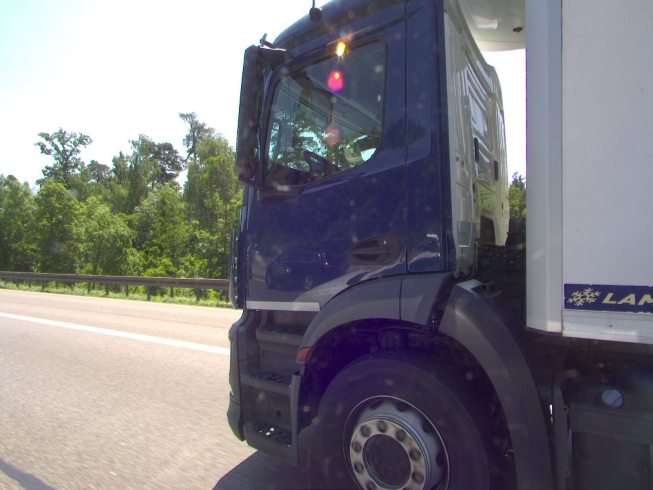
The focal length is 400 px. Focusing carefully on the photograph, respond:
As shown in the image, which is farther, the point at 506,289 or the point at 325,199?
the point at 325,199

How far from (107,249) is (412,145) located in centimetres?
3378

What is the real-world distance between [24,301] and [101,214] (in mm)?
19778

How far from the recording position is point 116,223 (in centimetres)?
3122

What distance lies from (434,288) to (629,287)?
719 mm

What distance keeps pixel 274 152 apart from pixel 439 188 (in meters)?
0.88

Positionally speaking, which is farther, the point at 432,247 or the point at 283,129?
the point at 283,129

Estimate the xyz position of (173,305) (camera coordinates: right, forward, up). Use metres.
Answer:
(-4.74, 12.31, -1.80)

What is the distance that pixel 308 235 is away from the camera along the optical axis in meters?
2.38

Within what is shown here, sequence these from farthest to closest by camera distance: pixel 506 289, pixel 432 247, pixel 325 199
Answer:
pixel 325 199 → pixel 506 289 → pixel 432 247

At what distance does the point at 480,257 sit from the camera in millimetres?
1925

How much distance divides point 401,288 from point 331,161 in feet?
3.22

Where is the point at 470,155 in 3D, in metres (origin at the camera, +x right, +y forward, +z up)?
(0.69, 1.93, 0.41)

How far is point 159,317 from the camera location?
9790 mm

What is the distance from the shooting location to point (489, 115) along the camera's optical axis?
2.24 meters

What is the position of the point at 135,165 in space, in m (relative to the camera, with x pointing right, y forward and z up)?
(-21.71, 45.53, 8.75)

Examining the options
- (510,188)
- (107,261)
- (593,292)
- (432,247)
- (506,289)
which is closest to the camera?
(593,292)

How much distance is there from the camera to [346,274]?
7.37ft

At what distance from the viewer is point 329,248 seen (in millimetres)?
2311

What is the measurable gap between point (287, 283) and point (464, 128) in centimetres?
130

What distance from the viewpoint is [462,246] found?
1921 millimetres

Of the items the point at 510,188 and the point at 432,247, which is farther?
the point at 510,188

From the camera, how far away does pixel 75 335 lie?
297 inches
